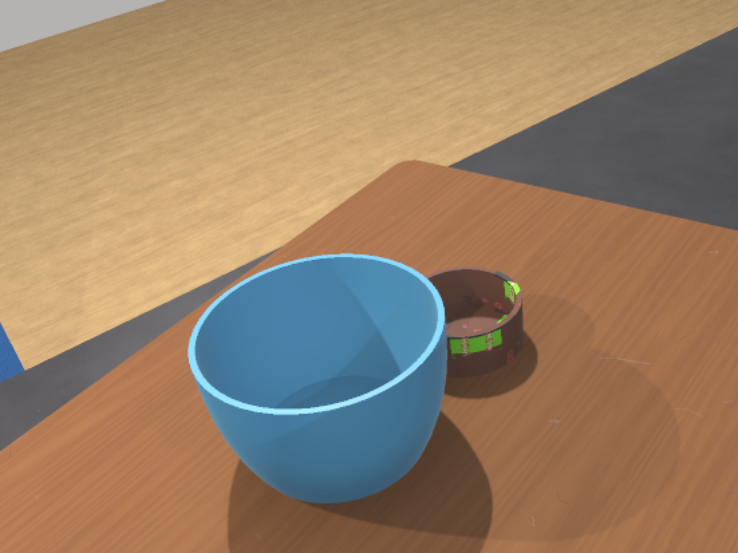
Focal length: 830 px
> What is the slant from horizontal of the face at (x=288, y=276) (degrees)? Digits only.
89
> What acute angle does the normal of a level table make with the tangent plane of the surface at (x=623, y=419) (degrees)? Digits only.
90
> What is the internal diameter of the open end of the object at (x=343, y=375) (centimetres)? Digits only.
12.5
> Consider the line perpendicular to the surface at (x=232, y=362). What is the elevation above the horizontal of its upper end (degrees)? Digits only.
9
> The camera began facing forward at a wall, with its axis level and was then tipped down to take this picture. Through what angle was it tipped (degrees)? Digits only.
33
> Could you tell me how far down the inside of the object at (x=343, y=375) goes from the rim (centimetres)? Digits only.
7.7
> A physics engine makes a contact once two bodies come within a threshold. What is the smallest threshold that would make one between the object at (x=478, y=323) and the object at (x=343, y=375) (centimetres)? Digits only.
0.9
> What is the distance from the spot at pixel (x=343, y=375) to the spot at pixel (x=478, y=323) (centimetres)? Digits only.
9.4
